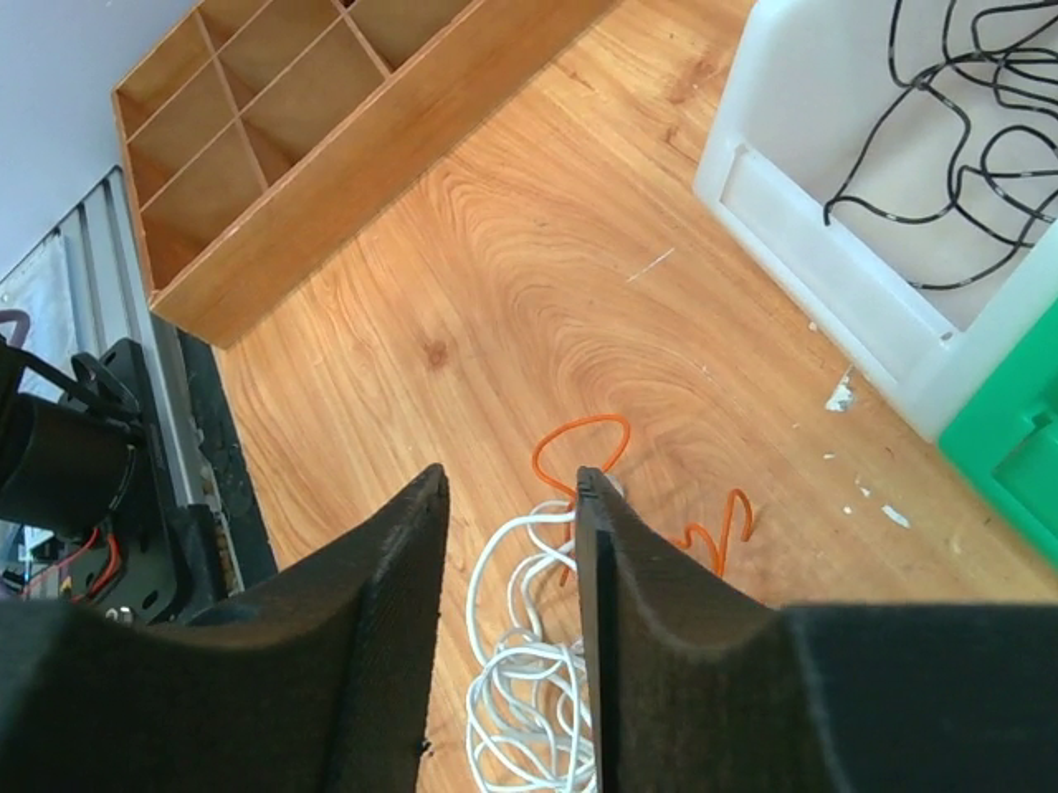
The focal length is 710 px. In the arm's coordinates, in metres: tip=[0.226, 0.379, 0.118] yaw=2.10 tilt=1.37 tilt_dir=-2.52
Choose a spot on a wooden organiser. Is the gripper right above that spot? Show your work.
Wooden organiser: pixel (298, 99)
Going straight down, the gripper lands at: (670, 587)
Gap right in the picture ≈ -0.187 m
Gap up in the picture ≈ 0.290 m
Picture right, in the arm's axes = (cos(yaw), sin(yaw)) = (cos(2.10), sin(2.10)) = (-0.505, 0.863)
Picture up, in the arm's axes = (-sin(yaw), cos(yaw)) = (-0.863, -0.505)
Move = gap right × picture right + gap up × picture up = -0.187 × (-0.505, 0.863) + 0.290 × (-0.863, -0.505) = (-0.156, -0.308) m
Goal = tip + move = (0.226, 0.379) + (-0.156, -0.308) = (0.070, 0.071) m
Length of the move = √((-0.156)² + (-0.308)²) = 0.345 m
Lined up (within 0.02 m)? 0.345 ≥ 0.02, so no
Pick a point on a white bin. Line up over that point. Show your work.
White bin: pixel (926, 339)
Going straight down, the gripper lands at: (670, 587)
Gap right in the picture ≈ 0.087 m
Gap up in the picture ≈ 0.045 m
Picture right, in the arm's axes = (cos(yaw), sin(yaw)) = (cos(2.10), sin(2.10)) = (-0.505, 0.863)
Picture up, in the arm's axes = (-sin(yaw), cos(yaw)) = (-0.863, -0.505)
Move = gap right × picture right + gap up × picture up = 0.087 × (-0.505, 0.863) + 0.045 × (-0.863, -0.505) = (-0.083, 0.052) m
Goal = tip + move = (0.226, 0.379) + (-0.083, 0.052) = (0.143, 0.431) m
Length of the move = √((-0.083)² + 0.052²) = 0.098 m
Lined up before the move (within 0.02 m)? 0.098 ≥ 0.02, so no
